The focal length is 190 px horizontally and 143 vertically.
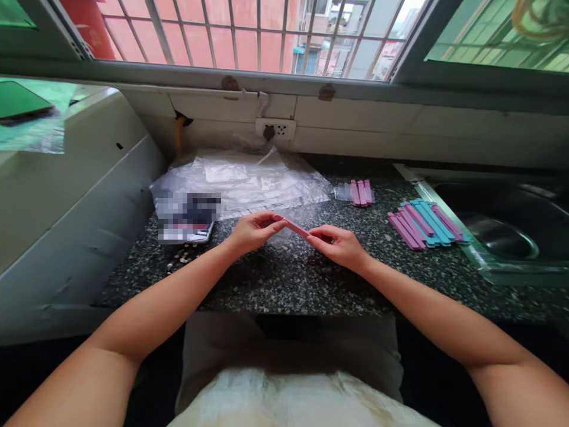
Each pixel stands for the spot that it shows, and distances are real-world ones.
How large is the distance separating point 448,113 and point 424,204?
340 mm

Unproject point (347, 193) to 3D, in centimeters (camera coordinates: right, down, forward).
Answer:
(16.5, -7.0, 50.0)

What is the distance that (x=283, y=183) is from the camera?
0.497m

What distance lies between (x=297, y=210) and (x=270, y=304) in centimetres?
25.5

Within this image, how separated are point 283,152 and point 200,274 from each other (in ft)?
1.778

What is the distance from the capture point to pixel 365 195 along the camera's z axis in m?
0.487

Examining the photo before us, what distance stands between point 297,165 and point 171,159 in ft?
1.266

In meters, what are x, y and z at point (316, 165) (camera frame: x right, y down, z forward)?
(0.100, -0.201, 0.594)

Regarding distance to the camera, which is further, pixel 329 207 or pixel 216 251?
pixel 329 207

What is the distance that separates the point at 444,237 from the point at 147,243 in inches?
23.52

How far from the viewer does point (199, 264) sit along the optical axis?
0.851ft

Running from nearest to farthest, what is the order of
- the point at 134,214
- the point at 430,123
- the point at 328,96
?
the point at 134,214 < the point at 328,96 < the point at 430,123

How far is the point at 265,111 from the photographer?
51.3 cm

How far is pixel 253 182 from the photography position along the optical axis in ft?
1.563

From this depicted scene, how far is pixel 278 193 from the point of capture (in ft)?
1.534

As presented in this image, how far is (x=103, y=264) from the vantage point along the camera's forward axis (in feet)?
1.022

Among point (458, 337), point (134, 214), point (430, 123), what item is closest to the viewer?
point (458, 337)

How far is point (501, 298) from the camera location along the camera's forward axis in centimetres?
34.2

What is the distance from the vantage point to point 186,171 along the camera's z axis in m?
0.483

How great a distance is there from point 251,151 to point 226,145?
81mm

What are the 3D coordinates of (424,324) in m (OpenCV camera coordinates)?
(0.191, 0.202, 0.265)

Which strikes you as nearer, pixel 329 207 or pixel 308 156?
pixel 329 207

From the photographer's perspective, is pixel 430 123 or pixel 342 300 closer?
pixel 342 300
